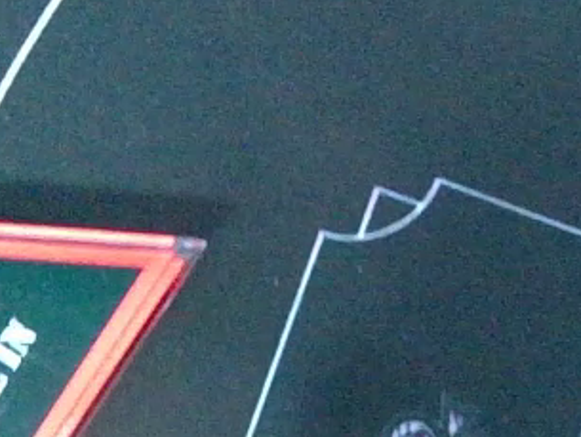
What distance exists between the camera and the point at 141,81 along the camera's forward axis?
0.395 ft

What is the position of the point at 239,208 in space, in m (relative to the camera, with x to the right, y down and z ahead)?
(-0.008, -0.001, 0.118)

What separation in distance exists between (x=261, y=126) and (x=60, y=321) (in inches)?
1.66

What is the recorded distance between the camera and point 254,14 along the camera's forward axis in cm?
11.9

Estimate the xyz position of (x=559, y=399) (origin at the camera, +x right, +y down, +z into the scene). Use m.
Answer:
(0.042, 0.028, 0.111)

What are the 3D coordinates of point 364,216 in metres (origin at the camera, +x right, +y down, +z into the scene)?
(0.012, 0.000, 0.116)

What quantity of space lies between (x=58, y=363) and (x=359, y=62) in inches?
2.54

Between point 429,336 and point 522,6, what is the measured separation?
0.173ft

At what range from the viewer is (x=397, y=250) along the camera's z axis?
0.115m

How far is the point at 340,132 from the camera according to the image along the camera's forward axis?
0.383ft

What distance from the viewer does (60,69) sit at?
122 mm

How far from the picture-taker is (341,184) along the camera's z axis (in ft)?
0.382

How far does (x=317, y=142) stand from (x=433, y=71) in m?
0.021

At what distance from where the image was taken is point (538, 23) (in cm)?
11.5

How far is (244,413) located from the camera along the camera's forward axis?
11.6cm

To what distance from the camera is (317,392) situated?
0.115 m

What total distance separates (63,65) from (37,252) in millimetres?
29

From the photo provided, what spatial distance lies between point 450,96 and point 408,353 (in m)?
0.040
